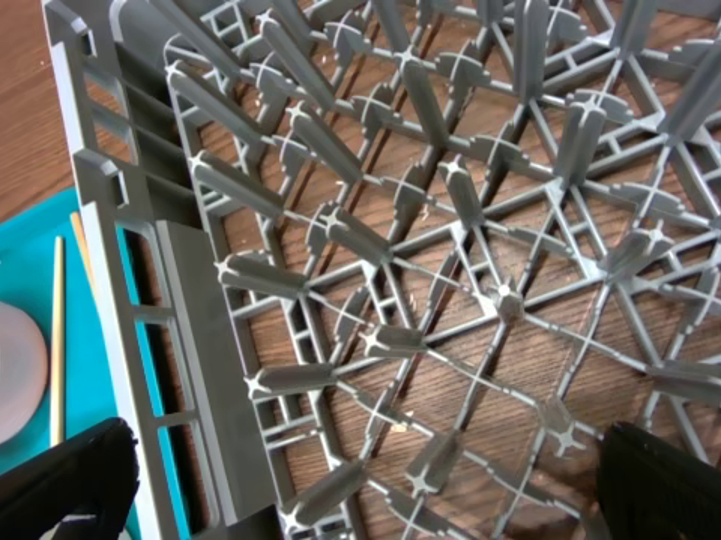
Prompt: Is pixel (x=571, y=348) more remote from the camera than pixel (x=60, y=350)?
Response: no

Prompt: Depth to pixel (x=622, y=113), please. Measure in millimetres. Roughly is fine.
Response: 234 mm

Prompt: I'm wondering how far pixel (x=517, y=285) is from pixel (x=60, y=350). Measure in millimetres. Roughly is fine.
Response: 308 mm

